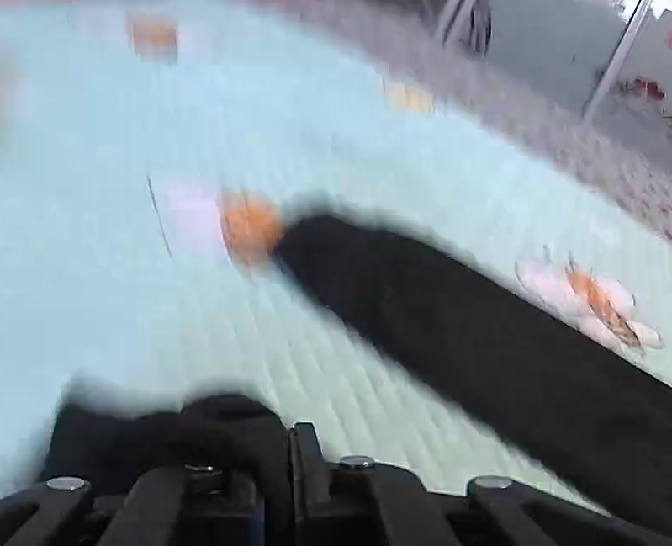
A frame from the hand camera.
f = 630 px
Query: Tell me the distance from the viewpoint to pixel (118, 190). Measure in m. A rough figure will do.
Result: 0.28 m
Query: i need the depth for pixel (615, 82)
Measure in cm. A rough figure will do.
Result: 214 cm
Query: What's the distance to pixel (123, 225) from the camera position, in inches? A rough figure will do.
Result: 10 in
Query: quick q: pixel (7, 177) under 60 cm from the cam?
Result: Yes
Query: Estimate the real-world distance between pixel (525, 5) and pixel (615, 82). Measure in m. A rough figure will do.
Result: 0.44 m
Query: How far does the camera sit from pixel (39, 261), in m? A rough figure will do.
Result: 0.23 m
